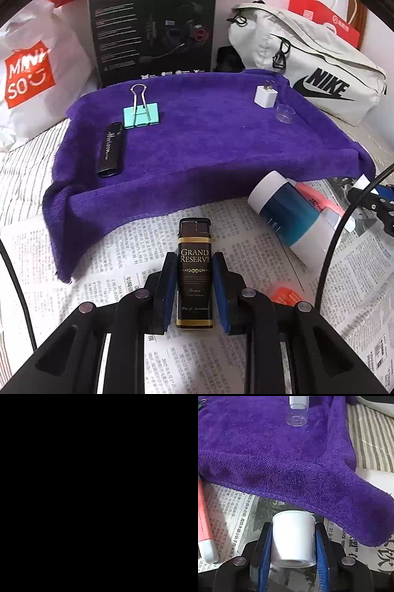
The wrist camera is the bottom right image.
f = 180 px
Input: Can you measure the point at (x=227, y=572) to the pink-and-white pen at pixel (x=202, y=517)?
Options: 0.041 m | 0.026 m | 0.066 m
Output: 0.066 m
Input: Say which is more distant from the camera: the point at (x=227, y=572) or the small cup at pixel (x=294, y=540).
Options: the point at (x=227, y=572) | the small cup at pixel (x=294, y=540)
Output: the small cup at pixel (x=294, y=540)
Input: The pink-and-white pen at pixel (x=202, y=517): more than 0.051 m from the lens or not?
Options: No | Yes
Output: Yes
Input: The point at (x=241, y=558) vs the point at (x=319, y=403): is the first one nearer the camera?
Options: No | Yes
Output: Yes
